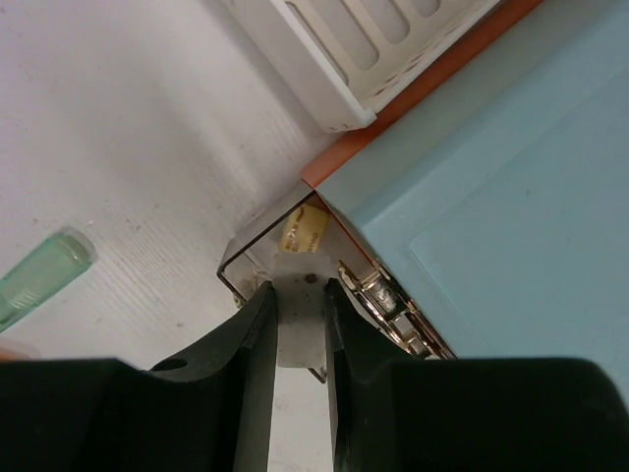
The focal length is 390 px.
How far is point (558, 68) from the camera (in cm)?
9.8
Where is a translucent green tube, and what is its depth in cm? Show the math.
Position in the image: (64, 256)
Edge pixels: (23, 259), (51, 295)
Size in the image = √((51 − 23)² + (295 − 259)²) = 46 px
Actual size ≈ 2.5 cm
Distance from the camera = focal length × actual size / size in the image = 390 × 2.5 / 46 = 21.2 cm
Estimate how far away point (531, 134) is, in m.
0.10
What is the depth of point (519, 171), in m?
0.10
